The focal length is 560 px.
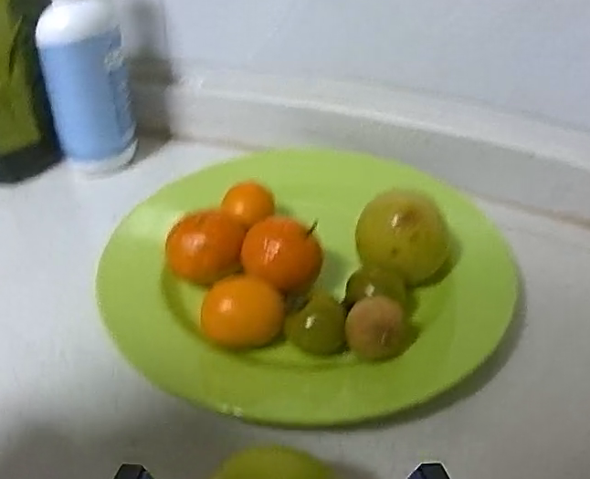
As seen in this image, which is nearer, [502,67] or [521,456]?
[521,456]

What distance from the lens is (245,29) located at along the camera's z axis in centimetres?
39.7

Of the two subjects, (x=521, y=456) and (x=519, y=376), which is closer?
(x=521, y=456)

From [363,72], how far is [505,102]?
0.323ft

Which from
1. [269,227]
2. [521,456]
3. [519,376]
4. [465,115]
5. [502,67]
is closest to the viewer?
[521,456]

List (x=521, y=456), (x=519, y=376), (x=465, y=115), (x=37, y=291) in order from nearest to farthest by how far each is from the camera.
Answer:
(x=521, y=456) < (x=519, y=376) < (x=37, y=291) < (x=465, y=115)

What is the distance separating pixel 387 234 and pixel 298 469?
13.7cm

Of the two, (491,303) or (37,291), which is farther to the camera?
(37,291)

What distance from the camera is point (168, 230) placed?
32.3 cm

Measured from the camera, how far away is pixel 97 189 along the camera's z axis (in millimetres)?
397

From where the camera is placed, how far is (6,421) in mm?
227

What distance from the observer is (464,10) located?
0.326 metres

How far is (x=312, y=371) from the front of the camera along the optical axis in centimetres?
23.7

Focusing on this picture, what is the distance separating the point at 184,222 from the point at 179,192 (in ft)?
0.216

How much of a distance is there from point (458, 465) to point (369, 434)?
0.040 m

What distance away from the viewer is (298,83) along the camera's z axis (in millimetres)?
404

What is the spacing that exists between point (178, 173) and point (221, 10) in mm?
128

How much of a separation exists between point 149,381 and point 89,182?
0.212 m

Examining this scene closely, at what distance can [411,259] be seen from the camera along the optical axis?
26.8cm

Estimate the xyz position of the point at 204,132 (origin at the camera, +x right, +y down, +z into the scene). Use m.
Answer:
(-0.072, -0.087, 0.445)

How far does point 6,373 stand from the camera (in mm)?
252

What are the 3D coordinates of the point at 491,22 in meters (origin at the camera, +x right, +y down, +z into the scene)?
(0.123, -0.140, 0.323)

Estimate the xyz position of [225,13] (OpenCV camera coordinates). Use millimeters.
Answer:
(-50, -170, 394)
